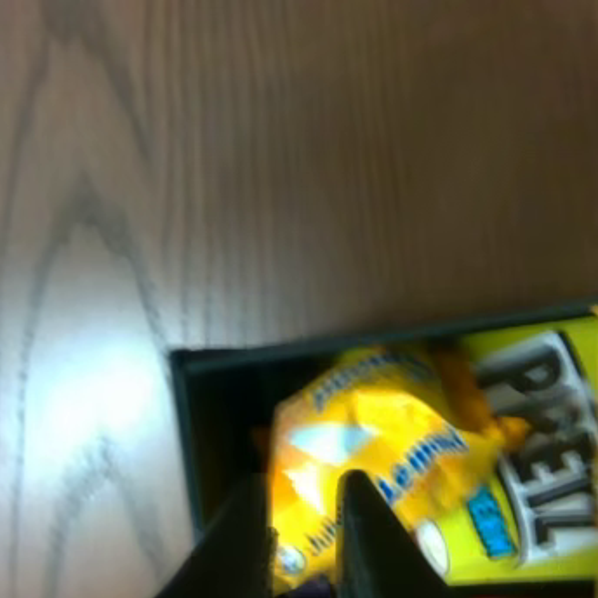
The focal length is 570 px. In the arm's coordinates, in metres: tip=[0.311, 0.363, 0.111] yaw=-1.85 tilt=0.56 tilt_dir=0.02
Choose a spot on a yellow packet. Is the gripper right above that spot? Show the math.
Yellow packet: pixel (390, 470)
Where the gripper would land: (329, 471)
Offset right in the picture ≈ 0.015 m
Offset up in the picture ≈ 0.000 m
Picture right, in the arm's axes = (cos(yaw), sin(yaw)) = (cos(-1.85), sin(-1.85)) = (-0.276, -0.961)
Picture up, in the arm's axes = (-sin(yaw), cos(yaw)) = (0.961, -0.276)
Move = offset right × picture right + offset up × picture up = 0.015 × (-0.276, -0.961) + 0.000 × (0.961, -0.276) = (-0.004, -0.014) m
New position = tip + move = (0.311, 0.363) + (-0.004, -0.014) = (0.307, 0.349) m
Length of the move = √((-0.004)² + (-0.014)²) = 0.015 m
Lined up (within 0.02 m)? 0.015 < 0.02, so yes
